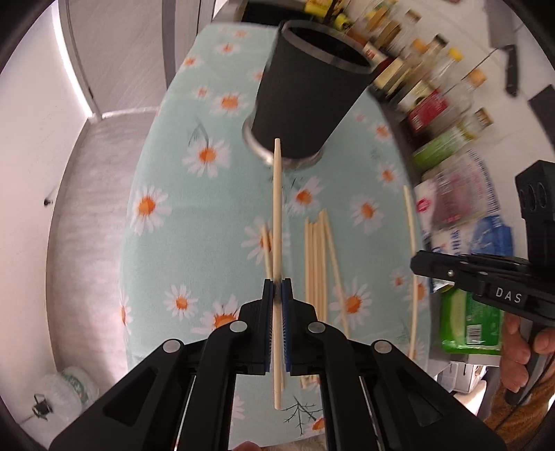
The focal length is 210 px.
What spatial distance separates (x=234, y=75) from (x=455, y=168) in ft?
1.351

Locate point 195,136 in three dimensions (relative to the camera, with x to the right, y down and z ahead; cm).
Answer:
(-11.2, -12.8, 25.1)

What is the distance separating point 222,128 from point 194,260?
0.180 meters

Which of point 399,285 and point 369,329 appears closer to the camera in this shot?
point 369,329

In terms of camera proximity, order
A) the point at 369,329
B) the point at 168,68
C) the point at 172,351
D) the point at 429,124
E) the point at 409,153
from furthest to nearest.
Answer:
1. the point at 168,68
2. the point at 409,153
3. the point at 429,124
4. the point at 369,329
5. the point at 172,351

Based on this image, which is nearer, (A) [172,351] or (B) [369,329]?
(A) [172,351]

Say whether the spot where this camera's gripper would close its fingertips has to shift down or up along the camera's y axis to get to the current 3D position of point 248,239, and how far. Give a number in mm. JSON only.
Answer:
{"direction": "up", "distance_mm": 27}

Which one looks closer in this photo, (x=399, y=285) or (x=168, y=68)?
(x=399, y=285)

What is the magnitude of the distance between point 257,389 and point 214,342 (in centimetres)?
18.2

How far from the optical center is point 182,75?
276 mm

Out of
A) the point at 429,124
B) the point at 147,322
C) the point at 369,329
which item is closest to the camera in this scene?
the point at 147,322

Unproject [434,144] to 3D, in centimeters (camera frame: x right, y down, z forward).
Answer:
(30.4, -17.3, 31.1)

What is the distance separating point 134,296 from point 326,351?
0.692 ft

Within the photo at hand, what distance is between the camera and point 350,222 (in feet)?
0.917

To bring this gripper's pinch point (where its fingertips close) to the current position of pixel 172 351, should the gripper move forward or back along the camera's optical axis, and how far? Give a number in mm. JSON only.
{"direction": "back", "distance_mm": 68}

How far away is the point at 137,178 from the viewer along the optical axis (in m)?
0.219

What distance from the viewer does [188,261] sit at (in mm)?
212

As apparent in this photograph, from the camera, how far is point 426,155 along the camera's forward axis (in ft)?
1.103

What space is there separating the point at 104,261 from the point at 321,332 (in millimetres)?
1273

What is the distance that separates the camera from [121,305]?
184 millimetres

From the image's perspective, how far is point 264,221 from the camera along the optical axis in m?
0.247

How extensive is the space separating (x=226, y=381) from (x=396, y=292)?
0.294m

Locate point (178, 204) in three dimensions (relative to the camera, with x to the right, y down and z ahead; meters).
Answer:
(-0.115, -0.032, 0.224)

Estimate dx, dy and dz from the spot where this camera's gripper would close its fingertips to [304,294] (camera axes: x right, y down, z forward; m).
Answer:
(0.029, 0.036, 0.106)

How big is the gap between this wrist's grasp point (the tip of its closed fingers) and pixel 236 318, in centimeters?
10.7

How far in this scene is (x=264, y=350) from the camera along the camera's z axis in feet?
0.240

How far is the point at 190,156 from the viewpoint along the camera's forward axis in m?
0.242
